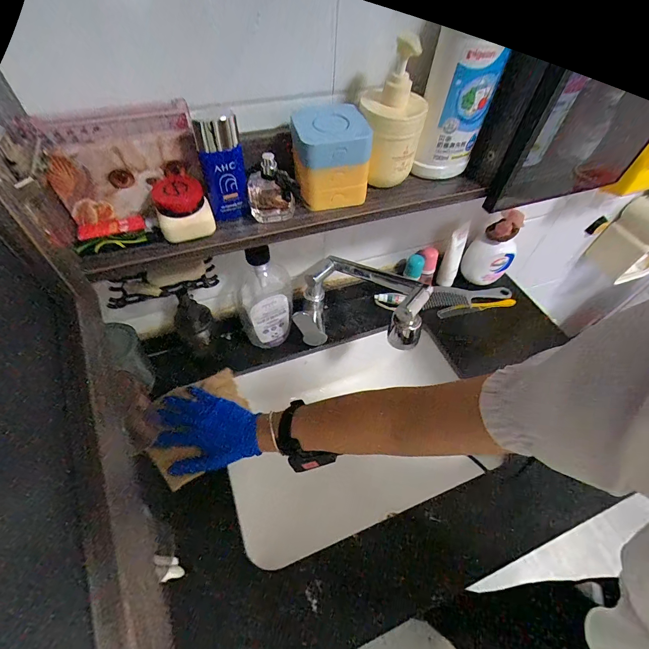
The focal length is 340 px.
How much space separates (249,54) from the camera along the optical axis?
0.51 metres

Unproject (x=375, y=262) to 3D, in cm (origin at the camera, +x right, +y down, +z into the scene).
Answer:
(10.4, -12.7, 70.6)

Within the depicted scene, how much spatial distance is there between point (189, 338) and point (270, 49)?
18.15 inches

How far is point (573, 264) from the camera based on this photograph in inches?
42.02

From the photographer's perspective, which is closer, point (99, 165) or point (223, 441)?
point (99, 165)

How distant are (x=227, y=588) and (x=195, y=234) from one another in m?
0.43

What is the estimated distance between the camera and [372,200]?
43.8 cm

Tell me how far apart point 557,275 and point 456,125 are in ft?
3.01

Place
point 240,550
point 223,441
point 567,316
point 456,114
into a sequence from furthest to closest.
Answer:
point 567,316 > point 223,441 > point 240,550 > point 456,114

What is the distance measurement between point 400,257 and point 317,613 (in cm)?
58.9

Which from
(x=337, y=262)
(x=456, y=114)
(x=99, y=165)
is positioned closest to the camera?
(x=99, y=165)

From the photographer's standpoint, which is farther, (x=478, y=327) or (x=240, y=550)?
(x=478, y=327)

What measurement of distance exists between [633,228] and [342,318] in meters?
0.90

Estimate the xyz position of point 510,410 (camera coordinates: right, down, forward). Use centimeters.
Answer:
(14.4, 6.7, 26.6)

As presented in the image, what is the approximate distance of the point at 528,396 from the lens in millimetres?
256

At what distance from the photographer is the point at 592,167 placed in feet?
1.72

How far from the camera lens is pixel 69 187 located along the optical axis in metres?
0.34

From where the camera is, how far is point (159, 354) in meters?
0.60

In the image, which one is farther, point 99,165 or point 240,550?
point 240,550

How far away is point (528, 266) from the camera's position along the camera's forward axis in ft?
3.48

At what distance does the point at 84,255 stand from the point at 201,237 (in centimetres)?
11.7

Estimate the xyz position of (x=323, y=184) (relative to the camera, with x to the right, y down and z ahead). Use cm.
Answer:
(-0.1, -16.1, 39.6)

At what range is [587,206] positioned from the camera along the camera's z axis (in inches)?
33.73
